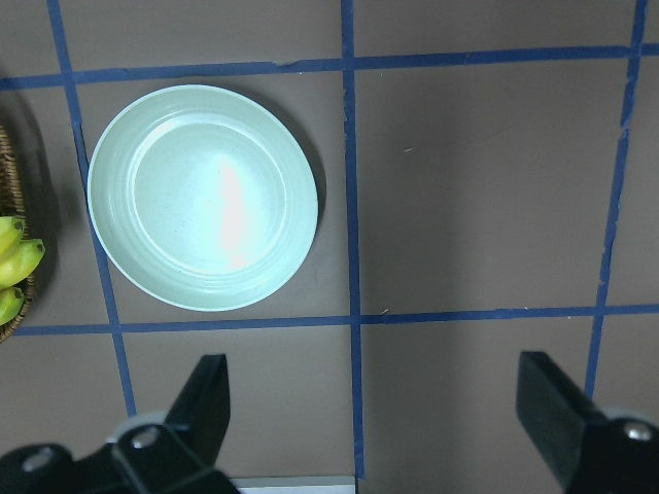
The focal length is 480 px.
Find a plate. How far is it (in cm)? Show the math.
Pixel: (202, 198)
Opposite edges: (88, 198), (316, 198)
Span in the image = 316 - 88 = 228 px
Real span: about 19.8 cm
Distance from the camera = focal length * real span / span in the image = 480 * 19.8 / 228 = 41.7 cm
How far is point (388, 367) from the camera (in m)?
0.492
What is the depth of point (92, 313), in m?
0.476
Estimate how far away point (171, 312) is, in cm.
47.4
